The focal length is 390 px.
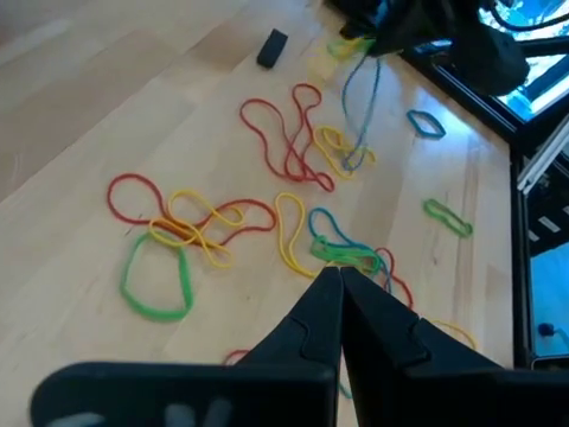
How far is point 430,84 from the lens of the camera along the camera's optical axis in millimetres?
624

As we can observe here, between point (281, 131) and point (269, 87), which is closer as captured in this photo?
point (281, 131)

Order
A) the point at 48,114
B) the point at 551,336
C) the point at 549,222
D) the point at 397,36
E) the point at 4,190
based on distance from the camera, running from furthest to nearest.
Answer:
the point at 551,336, the point at 549,222, the point at 397,36, the point at 48,114, the point at 4,190

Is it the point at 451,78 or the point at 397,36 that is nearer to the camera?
the point at 397,36

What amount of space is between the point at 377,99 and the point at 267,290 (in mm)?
340

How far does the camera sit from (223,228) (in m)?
0.32

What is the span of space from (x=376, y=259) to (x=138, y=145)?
0.24 meters

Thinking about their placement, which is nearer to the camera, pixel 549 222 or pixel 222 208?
pixel 222 208

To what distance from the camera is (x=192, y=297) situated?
28.0 centimetres

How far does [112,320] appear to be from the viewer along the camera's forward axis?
0.814 ft

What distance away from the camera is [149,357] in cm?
24.8

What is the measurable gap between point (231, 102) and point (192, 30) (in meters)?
0.10

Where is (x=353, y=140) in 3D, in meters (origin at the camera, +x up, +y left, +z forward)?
(0.087, -0.083, 0.458)

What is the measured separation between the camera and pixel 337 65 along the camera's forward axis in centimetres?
52.1

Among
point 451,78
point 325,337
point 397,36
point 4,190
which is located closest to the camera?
point 325,337

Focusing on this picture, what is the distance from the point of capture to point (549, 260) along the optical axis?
216.7 centimetres

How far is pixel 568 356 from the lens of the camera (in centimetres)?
36.9

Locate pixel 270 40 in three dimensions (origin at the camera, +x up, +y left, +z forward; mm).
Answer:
(202, 16, 451)

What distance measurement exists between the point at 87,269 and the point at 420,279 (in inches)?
12.16

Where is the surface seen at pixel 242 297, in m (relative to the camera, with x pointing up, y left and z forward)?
(-0.065, 0.032, 0.297)

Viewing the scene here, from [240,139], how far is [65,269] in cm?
19.3

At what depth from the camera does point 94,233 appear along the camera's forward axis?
27.0cm

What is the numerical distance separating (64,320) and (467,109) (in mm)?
652
